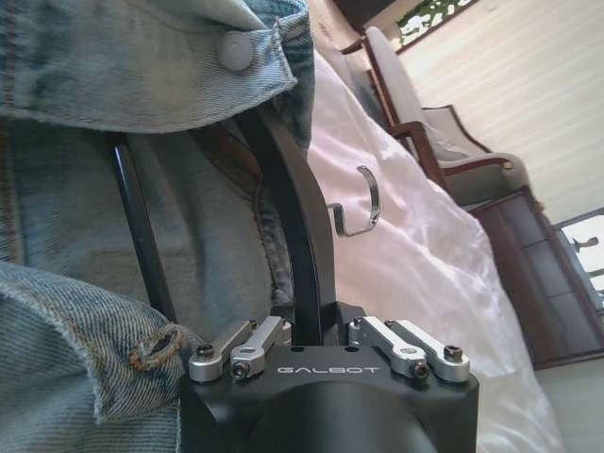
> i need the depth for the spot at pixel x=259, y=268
Roughly 22.8 centimeters.
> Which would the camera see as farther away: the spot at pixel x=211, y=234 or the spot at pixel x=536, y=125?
The spot at pixel x=536, y=125, it's more distant.
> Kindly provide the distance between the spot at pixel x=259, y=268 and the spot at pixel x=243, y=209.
Best guess: 3.9 centimeters.
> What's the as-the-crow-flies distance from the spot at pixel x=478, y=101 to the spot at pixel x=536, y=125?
About 53.4 centimeters.
